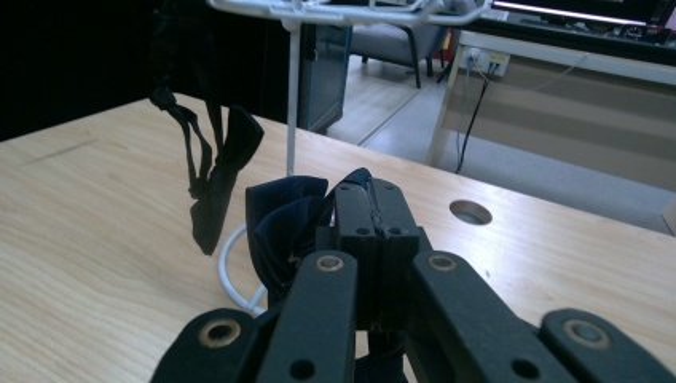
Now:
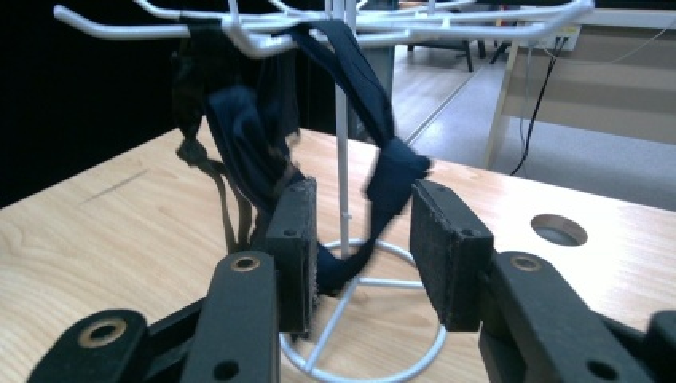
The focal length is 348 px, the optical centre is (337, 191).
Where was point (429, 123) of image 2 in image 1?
[377, 132]
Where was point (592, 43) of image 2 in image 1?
[518, 72]
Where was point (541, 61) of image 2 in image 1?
[476, 82]
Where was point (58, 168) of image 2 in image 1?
out of view
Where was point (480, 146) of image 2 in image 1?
[422, 156]
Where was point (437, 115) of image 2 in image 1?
[385, 125]
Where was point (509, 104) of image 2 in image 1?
[448, 119]
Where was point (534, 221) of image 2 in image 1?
[453, 205]
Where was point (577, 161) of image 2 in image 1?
[504, 176]
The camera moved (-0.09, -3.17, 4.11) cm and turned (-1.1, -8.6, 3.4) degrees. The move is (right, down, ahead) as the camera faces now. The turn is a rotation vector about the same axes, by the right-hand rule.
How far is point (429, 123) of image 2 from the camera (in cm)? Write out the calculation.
Match in image 1: (377, 132)
Lens distortion: small
With the camera's turn undone = (377, 132) rotated by (1.1, 8.6, -3.4) degrees = (428, 119)
Shift in y = 119 - 123 = -4 px, too small to triangulate
Depth ≈ 210.4 cm
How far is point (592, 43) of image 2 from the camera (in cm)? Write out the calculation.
Match in image 1: (518, 72)
Lens distortion: small
With the camera's turn undone = (518, 72) rotated by (1.1, 8.6, -3.4) degrees = (584, 39)
Shift in x = 584 - 592 = -8 px, too small to triangulate
Depth ≈ 111.3 cm
